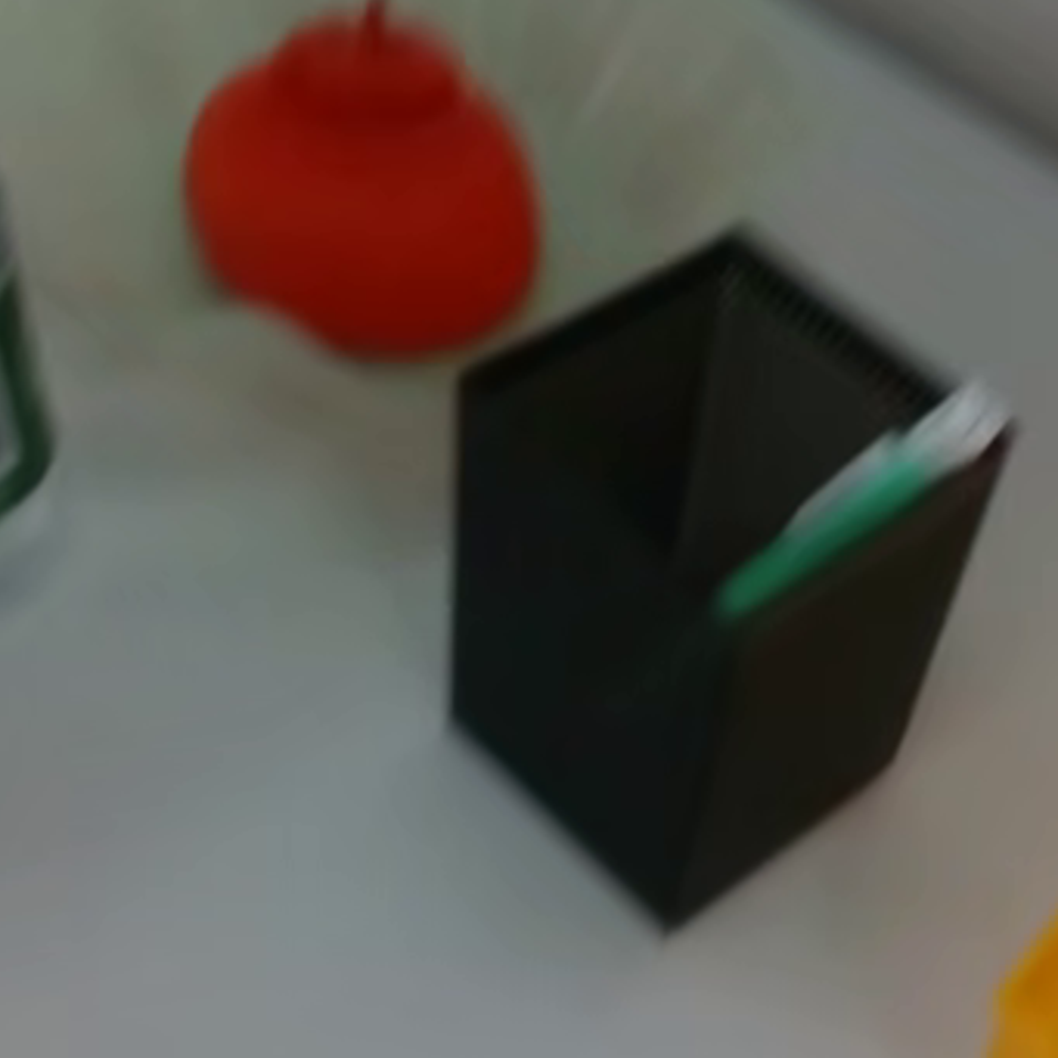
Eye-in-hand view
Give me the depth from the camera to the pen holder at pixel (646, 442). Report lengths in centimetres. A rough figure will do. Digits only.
38

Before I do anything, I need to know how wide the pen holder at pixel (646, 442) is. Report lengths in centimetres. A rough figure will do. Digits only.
11

